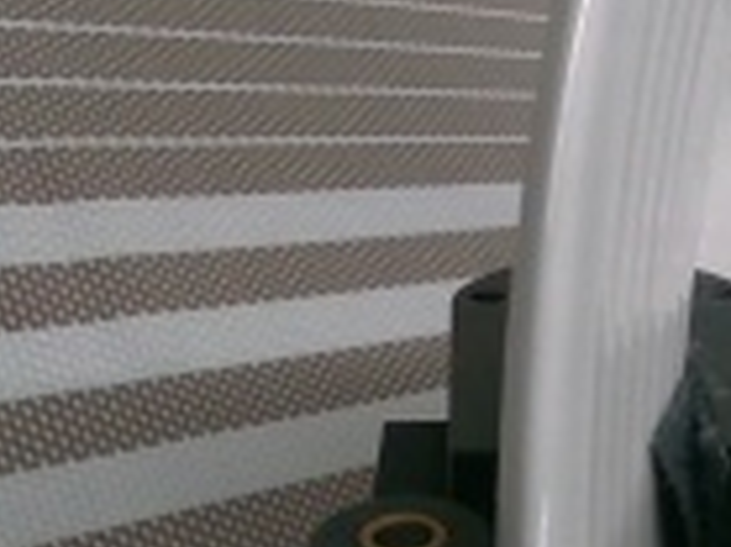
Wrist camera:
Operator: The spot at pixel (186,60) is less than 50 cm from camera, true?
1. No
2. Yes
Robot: 2
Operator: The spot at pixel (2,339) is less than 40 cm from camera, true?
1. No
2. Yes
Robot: 2
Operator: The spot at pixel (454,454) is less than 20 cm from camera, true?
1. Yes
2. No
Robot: 1
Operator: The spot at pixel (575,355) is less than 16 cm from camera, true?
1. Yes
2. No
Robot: 1
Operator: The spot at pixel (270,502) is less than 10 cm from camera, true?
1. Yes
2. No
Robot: 2
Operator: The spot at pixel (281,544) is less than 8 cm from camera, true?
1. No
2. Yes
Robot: 1
